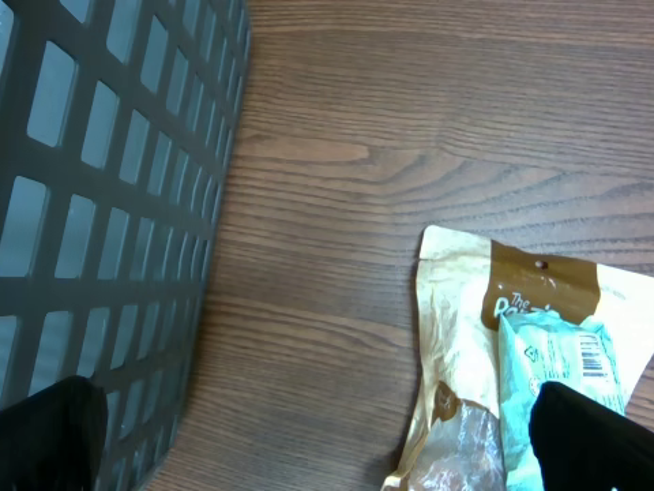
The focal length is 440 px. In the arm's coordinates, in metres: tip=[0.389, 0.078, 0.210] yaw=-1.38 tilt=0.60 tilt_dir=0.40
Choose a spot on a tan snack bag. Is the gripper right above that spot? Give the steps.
Tan snack bag: pixel (485, 280)
Going straight down, the gripper lands at: (351, 334)
Error right in the image ≈ 0.084 m
Error up in the image ≈ 0.037 m
Image right, in the arm's axes = (cos(yaw), sin(yaw)) = (cos(-1.38), sin(-1.38)) = (0.190, -0.982)
Image up, in the arm's axes = (-sin(yaw), cos(yaw)) = (0.982, 0.190)
Move = error right × image right + error up × image up = 0.084 × (0.190, -0.982) + 0.037 × (0.982, 0.190) = (0.052, -0.075) m
Target = tip + move = (0.389, 0.078) + (0.052, -0.075) = (0.441, 0.003) m
Length of the move = √(0.052² + (-0.075)²) = 0.091 m
Lined up (within 0.02 m)? 0.091 ≥ 0.02, so no
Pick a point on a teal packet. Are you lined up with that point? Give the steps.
Teal packet: pixel (555, 349)
Going straight down, the gripper lands at: (351, 334)
Error right in the image ≈ 0.117 m
Error up in the image ≈ -0.003 m
Image right, in the arm's axes = (cos(yaw), sin(yaw)) = (cos(-1.38), sin(-1.38)) = (0.190, -0.982)
Image up, in the arm's axes = (-sin(yaw), cos(yaw)) = (0.982, 0.190)
Move = error right × image right + error up × image up = 0.117 × (0.190, -0.982) + (-0.003) × (0.982, 0.190) = (0.019, -0.115) m
Target = tip + move = (0.389, 0.078) + (0.019, -0.115) = (0.408, -0.037) m
Length of the move = √(0.019² + (-0.115)²) = 0.117 m
Lined up (within 0.02 m)? 0.117 ≥ 0.02, so no
